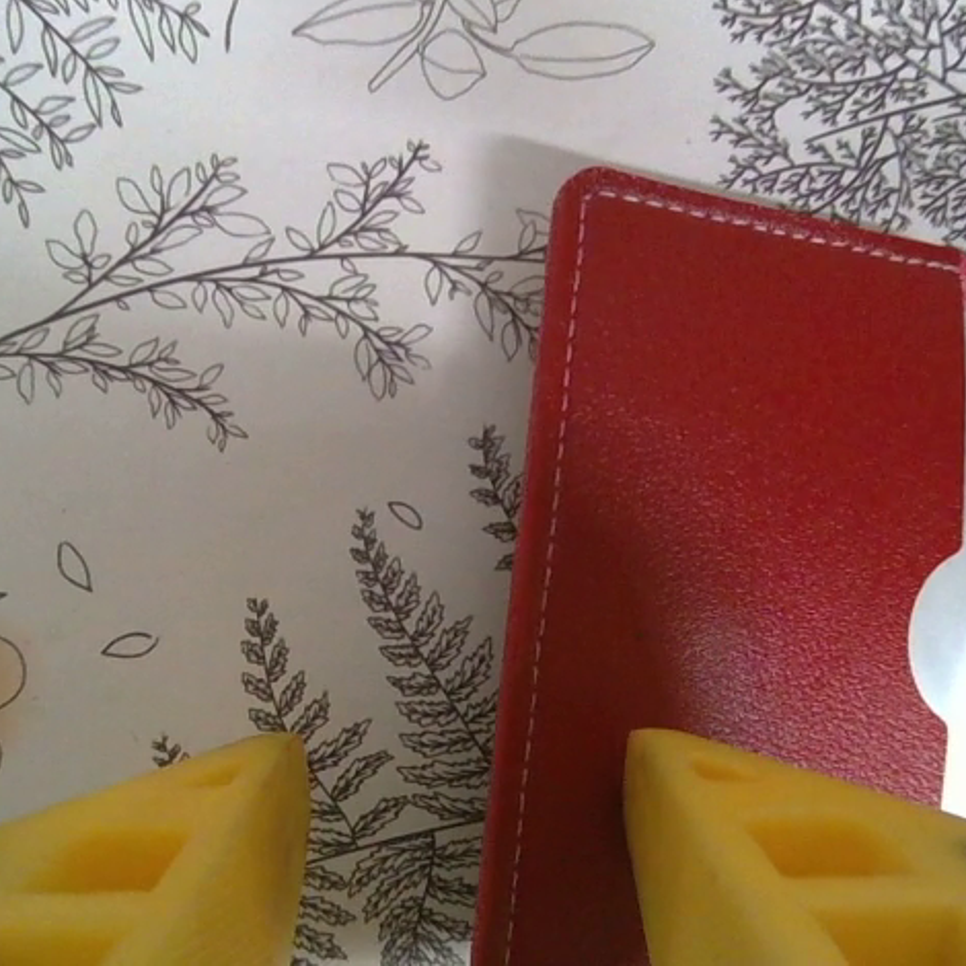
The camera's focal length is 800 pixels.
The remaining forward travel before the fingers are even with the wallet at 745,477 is 0.9 in.
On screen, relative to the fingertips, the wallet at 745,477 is higher.
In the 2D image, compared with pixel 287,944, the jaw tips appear higher.
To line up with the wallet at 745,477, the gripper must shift right.
